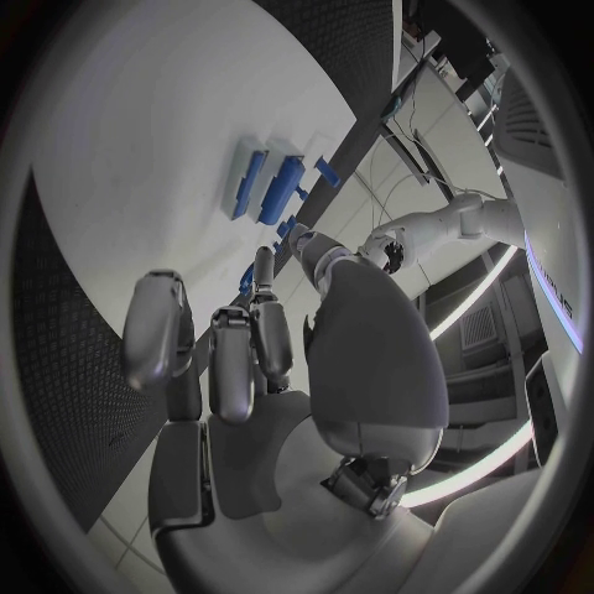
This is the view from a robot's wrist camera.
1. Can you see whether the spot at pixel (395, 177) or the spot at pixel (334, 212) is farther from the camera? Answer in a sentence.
Out of the spot at pixel (395, 177) and the spot at pixel (334, 212), the one further from the camera is the spot at pixel (334, 212).
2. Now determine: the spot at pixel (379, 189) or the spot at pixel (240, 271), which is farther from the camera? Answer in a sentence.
Between the spot at pixel (379, 189) and the spot at pixel (240, 271), the greater distance from the camera belongs to the spot at pixel (379, 189).
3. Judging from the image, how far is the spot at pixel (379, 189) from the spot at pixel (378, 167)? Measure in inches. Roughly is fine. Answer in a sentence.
Measured in 3D, the distance from the spot at pixel (379, 189) to the spot at pixel (378, 167) is 6in.
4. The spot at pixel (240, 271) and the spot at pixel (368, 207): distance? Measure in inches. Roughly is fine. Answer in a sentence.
The distance separating the spot at pixel (240, 271) and the spot at pixel (368, 207) is roughly 58in.
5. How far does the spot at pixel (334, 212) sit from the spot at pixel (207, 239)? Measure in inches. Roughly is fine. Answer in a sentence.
The estimated distance from the spot at pixel (334, 212) to the spot at pixel (207, 239) is 63in.
